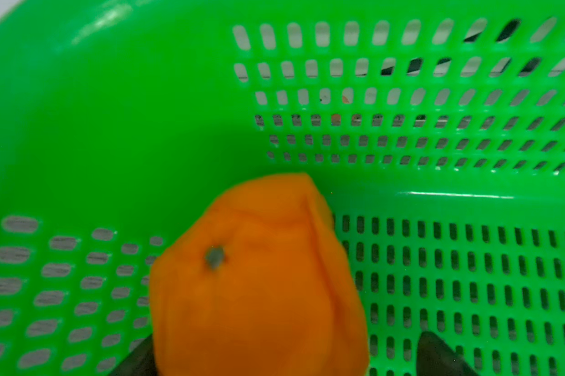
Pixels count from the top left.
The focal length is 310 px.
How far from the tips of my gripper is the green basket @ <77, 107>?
Around 8.9 cm, I'd say.
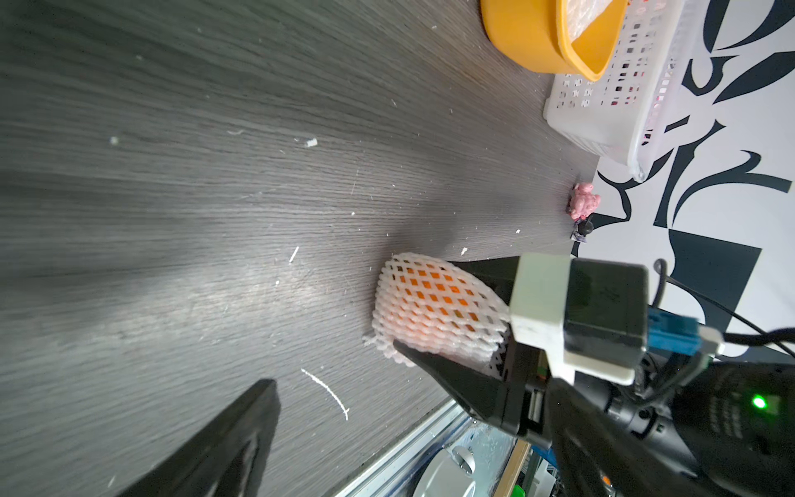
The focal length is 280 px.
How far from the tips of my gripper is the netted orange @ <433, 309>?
Around 8.3 cm, I'd say.
